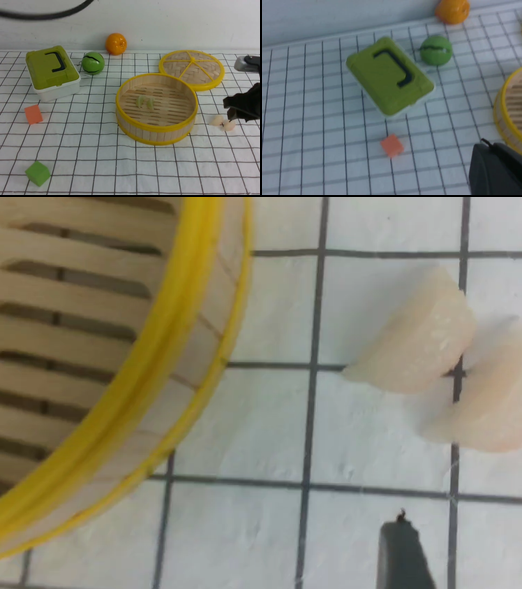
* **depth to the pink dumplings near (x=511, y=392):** 21.5 cm
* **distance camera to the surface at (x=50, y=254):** 21.1 cm
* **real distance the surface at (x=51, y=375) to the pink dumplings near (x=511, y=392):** 15.2 cm
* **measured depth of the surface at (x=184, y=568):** 22.1 cm
